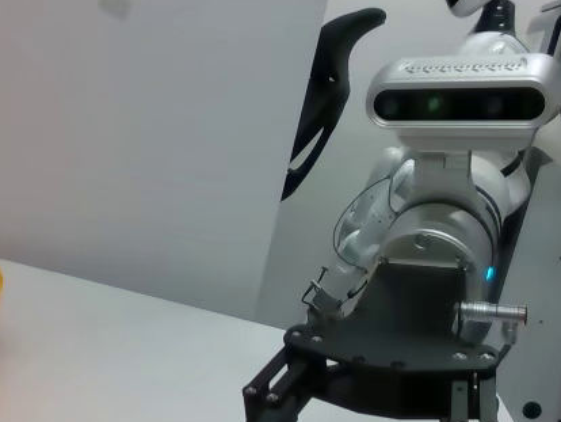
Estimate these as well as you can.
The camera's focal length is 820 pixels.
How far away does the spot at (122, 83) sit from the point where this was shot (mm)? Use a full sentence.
The camera sees the spot at (122, 83) at a depth of 828 millimeters.
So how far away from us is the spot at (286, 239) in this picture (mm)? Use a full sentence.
The camera is separated from the spot at (286, 239) by 2663 millimeters.
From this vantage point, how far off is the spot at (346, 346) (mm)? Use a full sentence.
The estimated depth of the spot at (346, 346) from the camera is 395 millimeters.
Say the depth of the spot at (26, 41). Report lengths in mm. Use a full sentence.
The distance from the camera to the spot at (26, 41) is 806 millimeters.
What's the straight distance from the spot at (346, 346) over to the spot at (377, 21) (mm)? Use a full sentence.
Measured point to point, the spot at (346, 346) and the spot at (377, 21) are 1851 millimeters apart.
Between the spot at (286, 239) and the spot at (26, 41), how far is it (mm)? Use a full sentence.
The spot at (26, 41) and the spot at (286, 239) sit about 1894 millimeters from each other.
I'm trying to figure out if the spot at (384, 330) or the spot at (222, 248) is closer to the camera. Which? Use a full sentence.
Comparing the spot at (384, 330) and the spot at (222, 248), the smaller distance from the camera belongs to the spot at (384, 330).
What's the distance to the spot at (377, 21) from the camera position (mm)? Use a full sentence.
From the lens, the spot at (377, 21) is about 2150 millimeters away.
